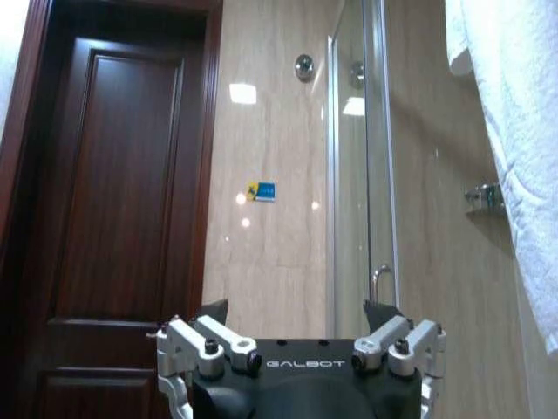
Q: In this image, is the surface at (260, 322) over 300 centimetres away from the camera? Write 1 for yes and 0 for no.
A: 0
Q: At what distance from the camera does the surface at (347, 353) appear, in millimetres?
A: Maybe 128 millimetres.
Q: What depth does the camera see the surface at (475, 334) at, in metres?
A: The depth is 1.243 metres.
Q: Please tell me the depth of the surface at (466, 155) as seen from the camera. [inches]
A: 54.7 inches from the camera.
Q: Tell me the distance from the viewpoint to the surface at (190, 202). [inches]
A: I'd estimate 49.6 inches.
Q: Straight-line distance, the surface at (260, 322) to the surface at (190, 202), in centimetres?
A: Somewhere around 50.3 centimetres.
